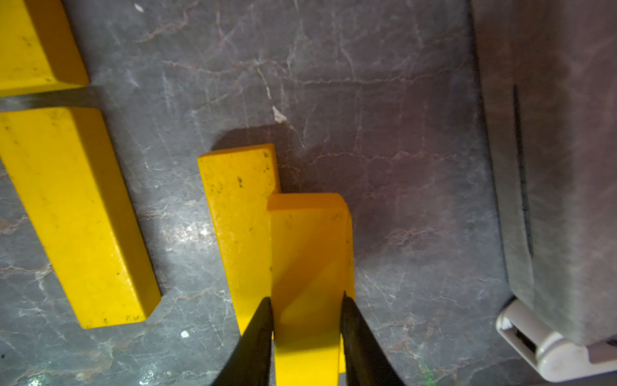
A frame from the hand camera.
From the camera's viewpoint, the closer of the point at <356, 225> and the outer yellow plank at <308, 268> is the outer yellow plank at <308, 268>.
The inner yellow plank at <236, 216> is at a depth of 3.6in.
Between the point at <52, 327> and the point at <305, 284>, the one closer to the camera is the point at <305, 284>.
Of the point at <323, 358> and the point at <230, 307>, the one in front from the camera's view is the point at <323, 358>.
